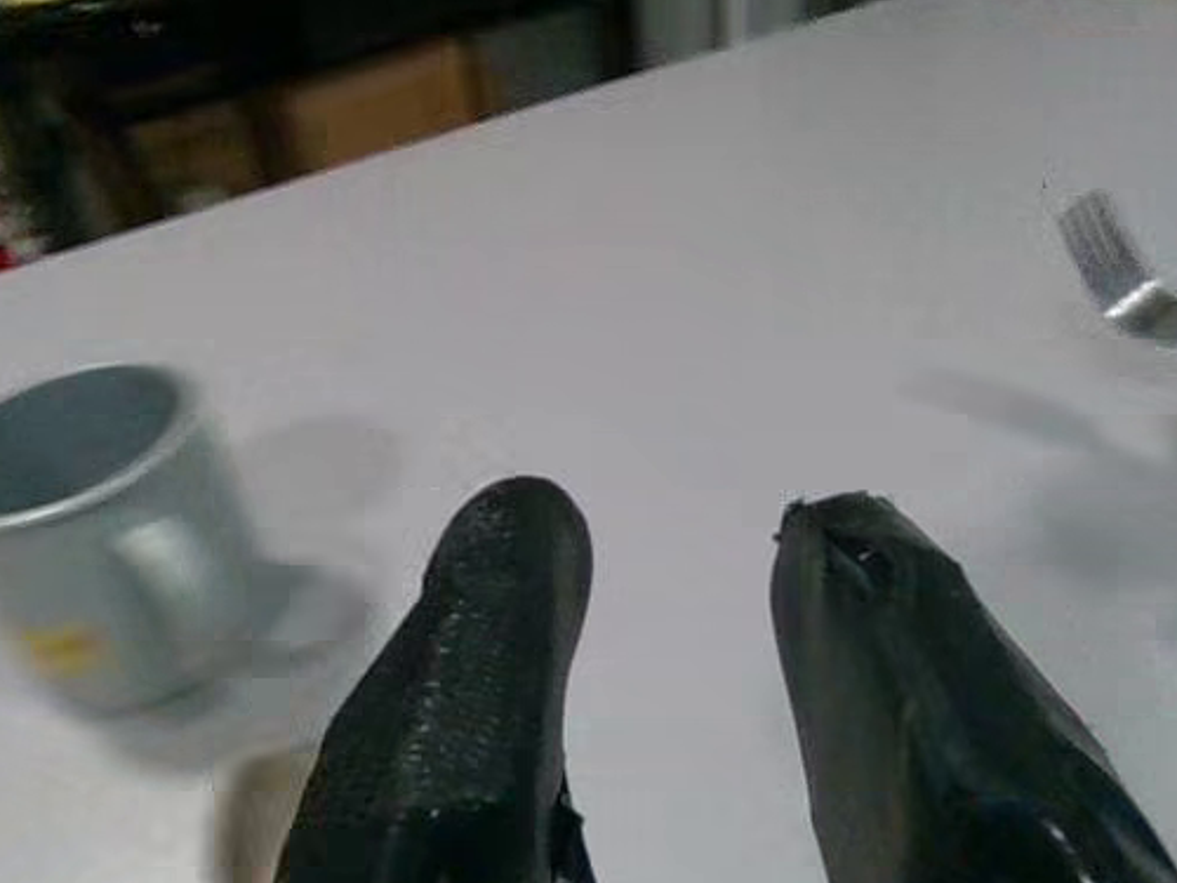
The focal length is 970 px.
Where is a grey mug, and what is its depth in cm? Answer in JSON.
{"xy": [81, 505], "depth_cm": 24.3}
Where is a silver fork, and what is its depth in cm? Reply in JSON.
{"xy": [1126, 293], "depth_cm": 31.5}
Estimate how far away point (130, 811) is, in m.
0.27
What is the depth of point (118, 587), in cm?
25.9
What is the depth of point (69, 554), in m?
0.25
